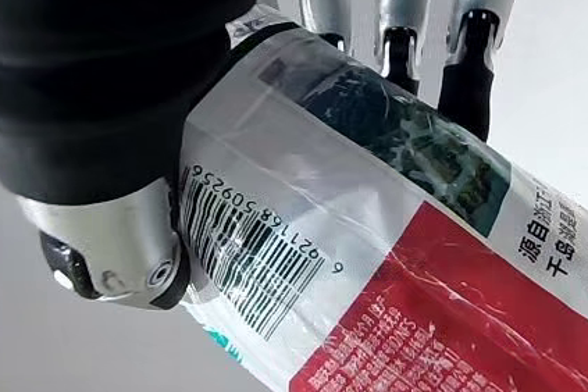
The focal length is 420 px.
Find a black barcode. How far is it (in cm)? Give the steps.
Location: (252, 263)
Opposite edges: (181, 217), (298, 299)
Apparent size = sqrt((298 - 181)^2 + (299 - 217)^2) = 143 px
Actual size ≈ 2.9 cm
Depth = focal length * actual size / apparent size = 420 * 2.9 / 143 = 8.5 cm
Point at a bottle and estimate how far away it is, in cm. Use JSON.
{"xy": [424, 298], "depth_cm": 7.3}
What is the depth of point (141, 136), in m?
0.062
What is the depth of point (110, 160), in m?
0.062
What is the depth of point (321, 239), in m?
0.076
